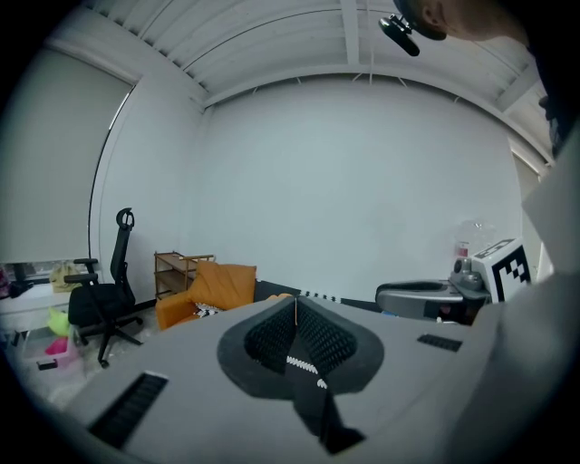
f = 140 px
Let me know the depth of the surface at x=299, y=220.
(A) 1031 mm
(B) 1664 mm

(A)

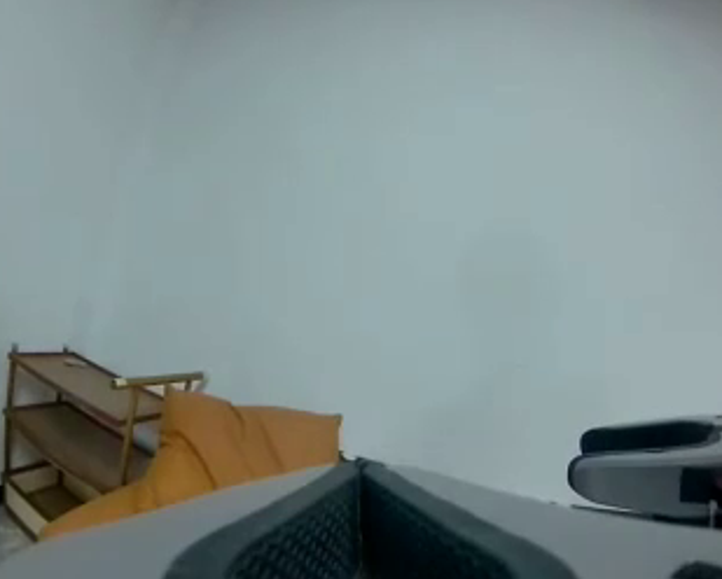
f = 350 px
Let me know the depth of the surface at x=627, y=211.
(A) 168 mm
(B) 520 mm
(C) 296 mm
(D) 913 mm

(D)

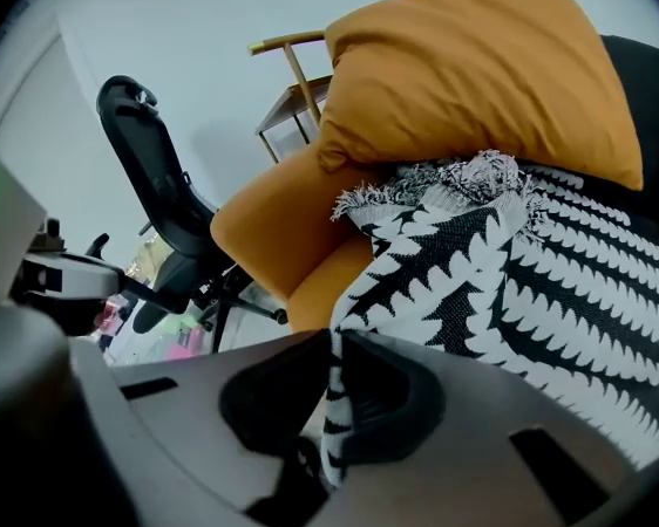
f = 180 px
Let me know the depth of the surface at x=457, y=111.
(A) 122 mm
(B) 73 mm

(A)

